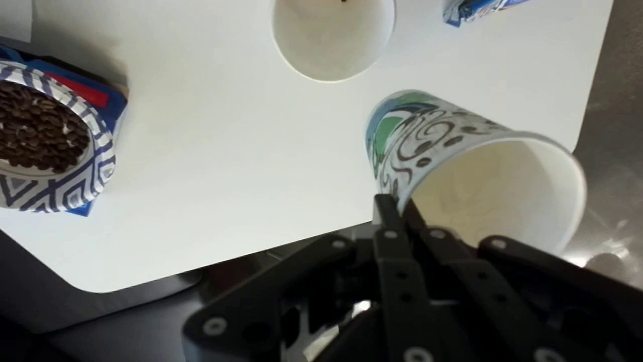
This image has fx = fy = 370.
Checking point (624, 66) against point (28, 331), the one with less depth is point (28, 331).
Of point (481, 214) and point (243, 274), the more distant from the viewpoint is point (243, 274).
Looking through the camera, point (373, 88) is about 41.6 cm away.
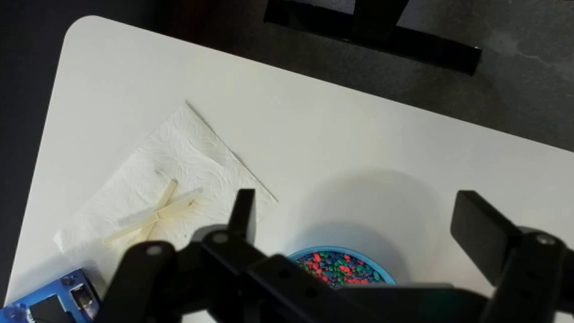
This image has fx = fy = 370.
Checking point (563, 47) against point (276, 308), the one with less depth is point (276, 308).
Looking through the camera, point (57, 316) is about 47.5 cm away.
